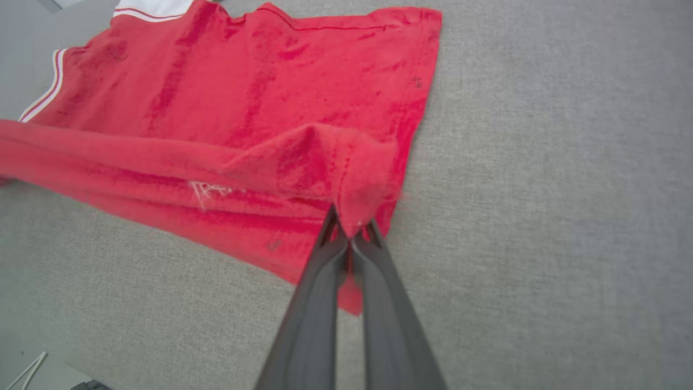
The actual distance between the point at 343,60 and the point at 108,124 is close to 23 cm.
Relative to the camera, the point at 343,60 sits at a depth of 22 cm.
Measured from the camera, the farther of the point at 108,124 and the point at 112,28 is the point at 112,28.
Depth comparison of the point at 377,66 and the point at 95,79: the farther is the point at 95,79.
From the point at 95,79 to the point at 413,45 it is 33 cm.
